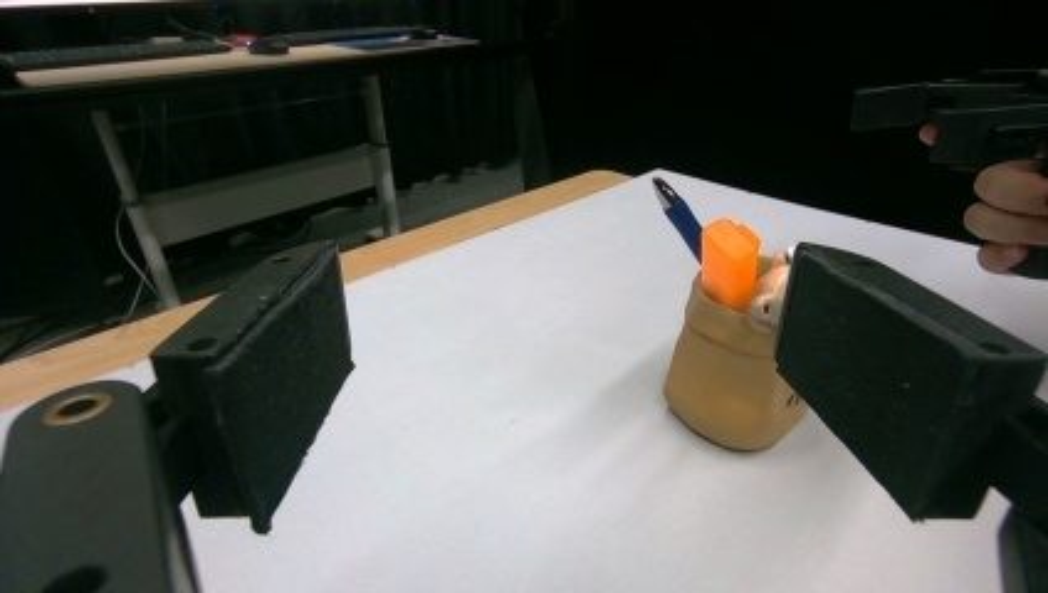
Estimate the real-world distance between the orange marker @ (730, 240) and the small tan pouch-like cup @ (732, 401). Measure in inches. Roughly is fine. Somewhere around 3 inches.
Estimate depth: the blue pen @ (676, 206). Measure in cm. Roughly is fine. About 27 centimetres.
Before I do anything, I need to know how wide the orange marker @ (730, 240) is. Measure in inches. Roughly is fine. I'd estimate 1 inch.
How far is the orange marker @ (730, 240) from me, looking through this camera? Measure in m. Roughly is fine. 0.24 metres, roughly.
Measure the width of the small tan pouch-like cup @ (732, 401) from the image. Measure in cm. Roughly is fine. I'd estimate 7 centimetres.
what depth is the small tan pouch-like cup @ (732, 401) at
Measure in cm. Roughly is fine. Maybe 27 centimetres.
